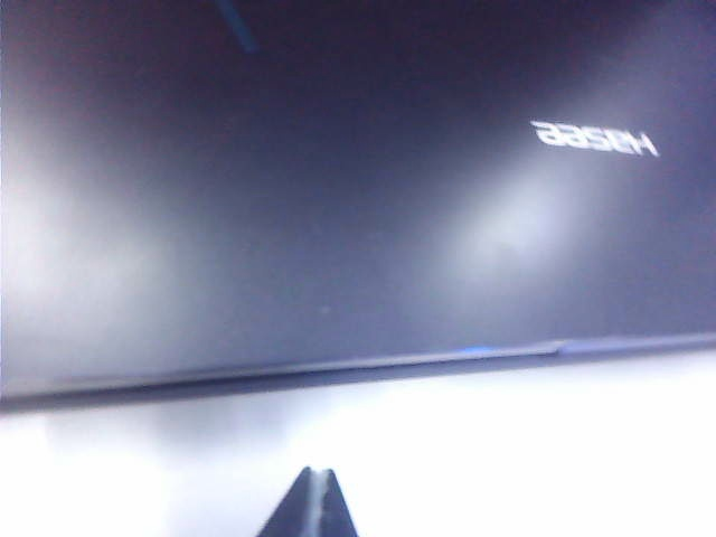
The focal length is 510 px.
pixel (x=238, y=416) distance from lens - 10.7 cm
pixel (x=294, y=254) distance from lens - 11.2 cm
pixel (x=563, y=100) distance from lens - 17.0 cm
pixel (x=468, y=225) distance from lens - 12.9 cm
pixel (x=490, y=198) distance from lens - 13.6 cm
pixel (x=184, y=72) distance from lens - 13.8 cm
